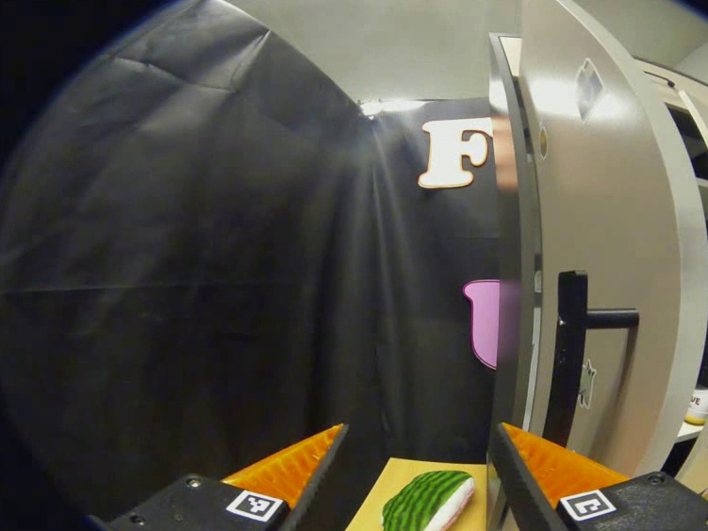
The z-distance from the camera to the spot at column 261, row 488 is 7 centimetres.
The estimated distance from the spot at column 442, row 154 to the green striped watermelon-slice toy at column 427, row 507 is 103 centimetres.
The actual distance between the spot at column 233, row 430 and the spot at column 333, row 89 is close to 89 centimetres.
The green striped watermelon-slice toy at column 427, row 507 lies at roughly 38 centimetres from the camera.
Judging by eye, the spot at column 267, row 333 is 54 centimetres from the camera.
The spot at column 287, row 263 is at a depth of 60 centimetres.
The spot at column 268, row 413 appears at a camera distance of 51 centimetres.
